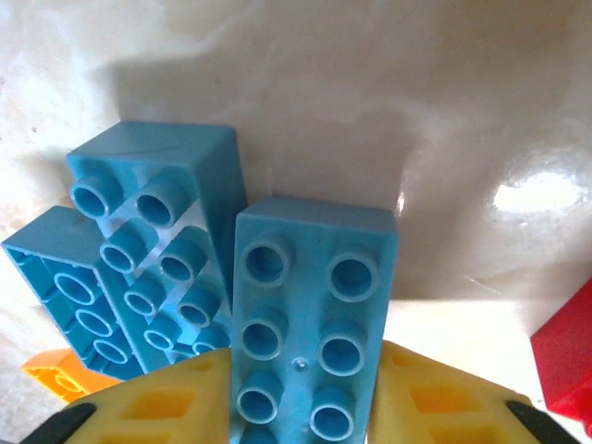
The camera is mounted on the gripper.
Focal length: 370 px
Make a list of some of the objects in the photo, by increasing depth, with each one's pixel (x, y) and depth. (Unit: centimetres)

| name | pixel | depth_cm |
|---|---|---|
| red toy building block | [562, 347] | 8.2 |
| orange toy building block | [61, 371] | 15.0 |

